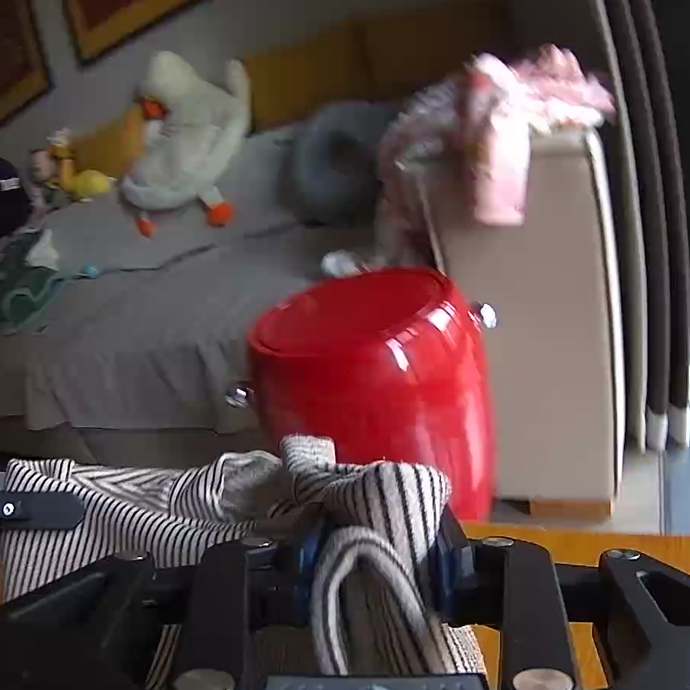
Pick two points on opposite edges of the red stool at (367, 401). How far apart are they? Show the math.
Real span ≈ 24.0 cm
Endpoints: (257, 414), (488, 388)
Apparent span = √((488 - 257)² + (414 - 388)²) = 232 px
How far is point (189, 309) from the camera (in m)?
1.11
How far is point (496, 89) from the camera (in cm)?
64.2
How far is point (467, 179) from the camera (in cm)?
66.9
